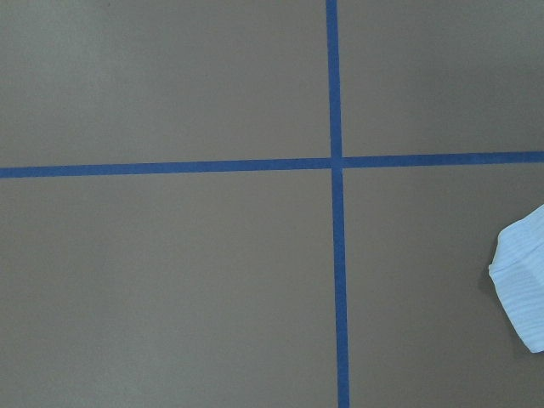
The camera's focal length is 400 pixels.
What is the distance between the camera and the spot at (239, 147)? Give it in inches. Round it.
14 in.

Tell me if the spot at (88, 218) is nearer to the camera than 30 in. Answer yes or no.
Yes.

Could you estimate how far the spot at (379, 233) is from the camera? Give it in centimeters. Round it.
35 cm.

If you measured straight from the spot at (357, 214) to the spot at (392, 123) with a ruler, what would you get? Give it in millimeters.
86 mm.

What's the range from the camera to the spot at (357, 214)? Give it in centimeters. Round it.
35 cm.

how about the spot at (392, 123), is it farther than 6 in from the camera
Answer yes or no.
Yes.

